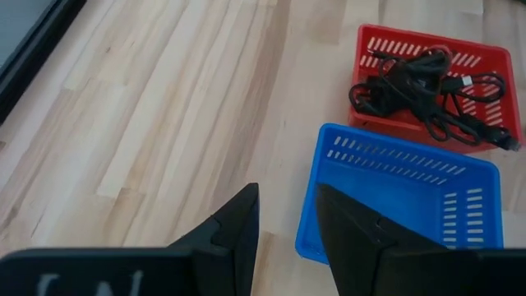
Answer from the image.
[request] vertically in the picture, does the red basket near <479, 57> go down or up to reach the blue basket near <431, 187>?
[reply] down
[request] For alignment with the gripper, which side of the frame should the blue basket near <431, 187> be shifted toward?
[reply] left
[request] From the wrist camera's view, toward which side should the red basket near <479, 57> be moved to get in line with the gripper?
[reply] left
